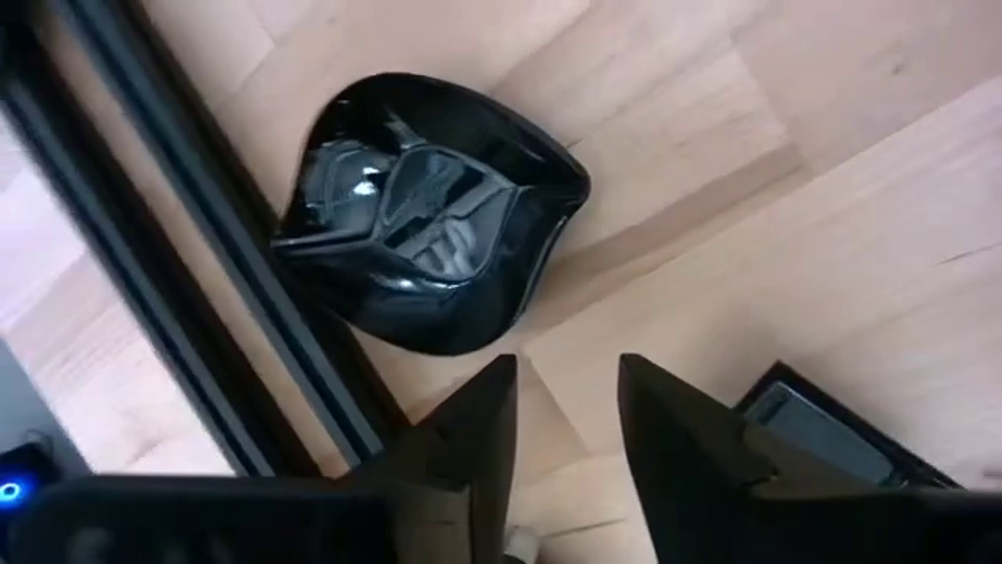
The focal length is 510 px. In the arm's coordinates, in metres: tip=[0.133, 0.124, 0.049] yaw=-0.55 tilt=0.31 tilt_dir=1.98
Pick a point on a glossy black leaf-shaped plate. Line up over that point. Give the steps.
Glossy black leaf-shaped plate: pixel (431, 212)
Where the gripper would land: (586, 310)
Error right in the image ≈ -0.043 m
Error up in the image ≈ 0.034 m
Image right, in the arm's axes = (cos(yaw), sin(yaw)) = (cos(-0.55), sin(-0.55)) = (0.853, -0.523)
Image up, in the arm's axes = (-sin(yaw), cos(yaw)) = (0.523, 0.853)
Move = error right * image right + error up * image up = -0.043 * (0.853, -0.523) + 0.034 * (0.523, 0.853) = (-0.019, 0.051) m
Target = tip + move = (0.133, 0.124) + (-0.019, 0.051) = (0.114, 0.175) m
Distance to move = sqrt((-0.019)^2 + 0.051^2) = 0.054 m
Already lined up (within 0.02 m)? 0.054 >= 0.02, so no
